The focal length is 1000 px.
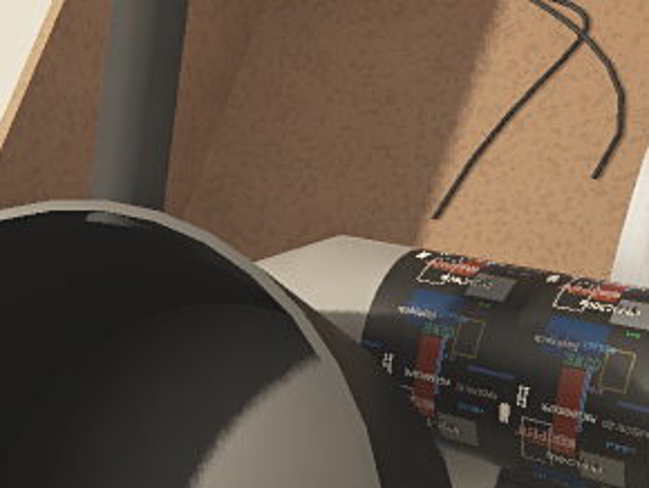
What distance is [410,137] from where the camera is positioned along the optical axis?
0.545 metres

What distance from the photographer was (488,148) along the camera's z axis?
0.532 meters

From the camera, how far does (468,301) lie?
1.188ft

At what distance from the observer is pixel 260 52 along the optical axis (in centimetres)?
58.5

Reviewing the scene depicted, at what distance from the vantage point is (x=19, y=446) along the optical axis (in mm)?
396

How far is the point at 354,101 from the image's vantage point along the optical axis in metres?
0.560

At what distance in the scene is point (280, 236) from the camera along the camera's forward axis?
21.35 inches

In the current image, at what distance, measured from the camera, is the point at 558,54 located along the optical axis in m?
0.542

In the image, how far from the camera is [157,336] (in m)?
0.390
